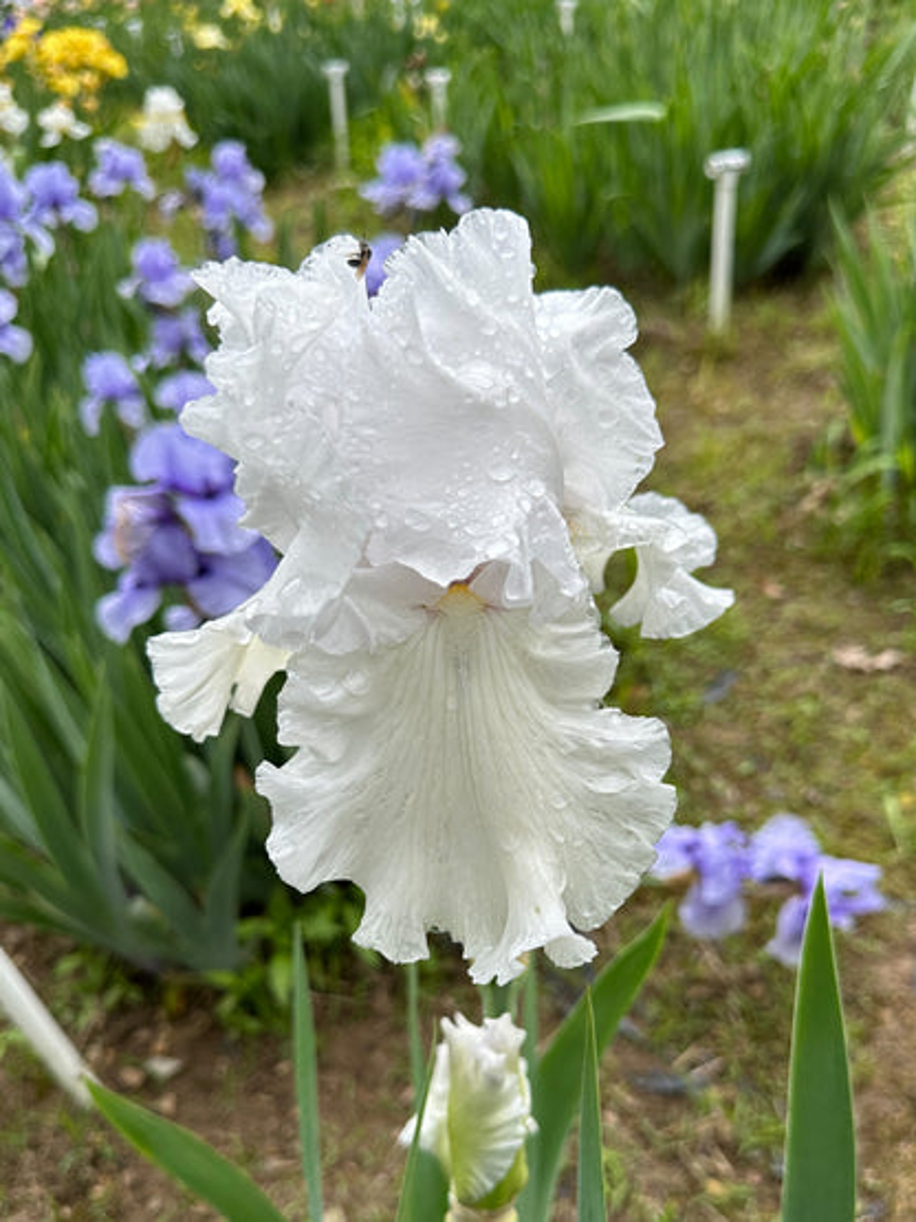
In the real scene, the ruffled white petal located at 470,787 and the white iris flower located at 441,586 are separated by 1.8 inches, point to point.
A gripper closing on the ruffled white petal located at 470,787 needs an opening of about 3.5 inches.
The estimated width of the white iris flower located at 441,586 is 4.9 inches.
As for the white iris flower located at 441,586 and the green leaf blade located at 569,1062, the farther away is the green leaf blade.
